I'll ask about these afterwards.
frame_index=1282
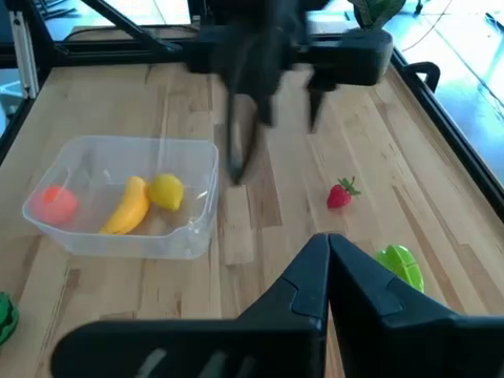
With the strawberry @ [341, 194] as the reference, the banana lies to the left in the picture.
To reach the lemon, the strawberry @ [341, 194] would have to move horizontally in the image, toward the left.
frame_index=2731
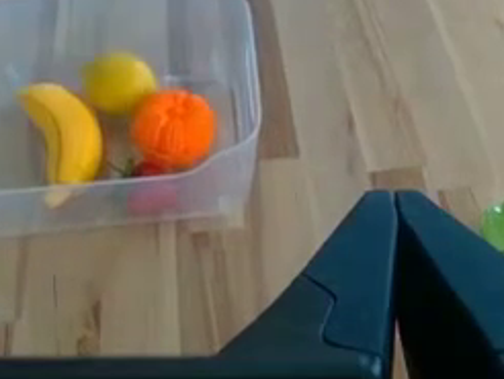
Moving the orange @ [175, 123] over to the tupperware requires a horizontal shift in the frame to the left.
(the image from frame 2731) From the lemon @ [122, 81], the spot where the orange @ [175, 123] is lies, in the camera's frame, 4.1 centimetres right, 2.8 centimetres down and 1.9 centimetres back.
